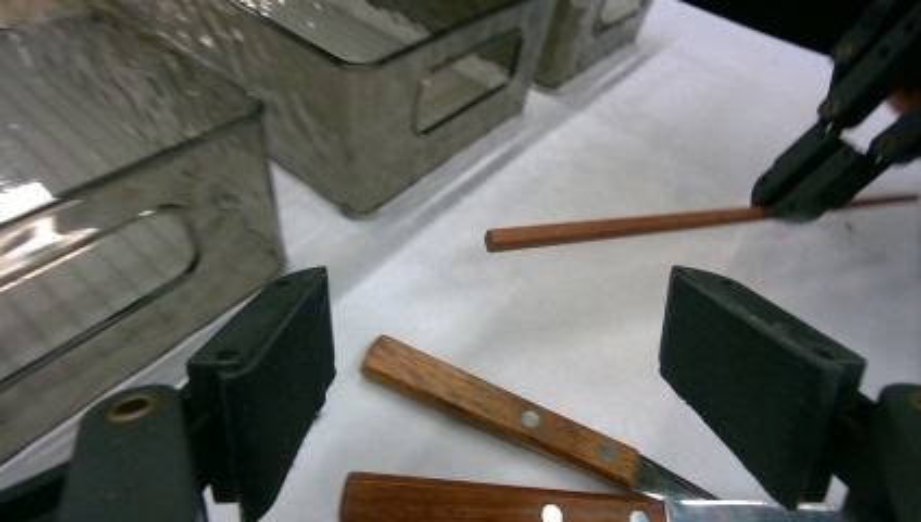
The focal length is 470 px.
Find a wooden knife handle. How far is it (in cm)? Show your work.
Location: (420, 375)
Endpoints: (368, 352), (637, 474)
Span in pixels = √((637 - 368)² + (474 - 352)²) = 295 px
True span ≈ 9.8 cm
Distance = focal length × true span / span in pixels = 470 × 9.8 / 295 = 15.6 cm
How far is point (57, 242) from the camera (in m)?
0.111
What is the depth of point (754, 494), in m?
0.164
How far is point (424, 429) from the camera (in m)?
0.162
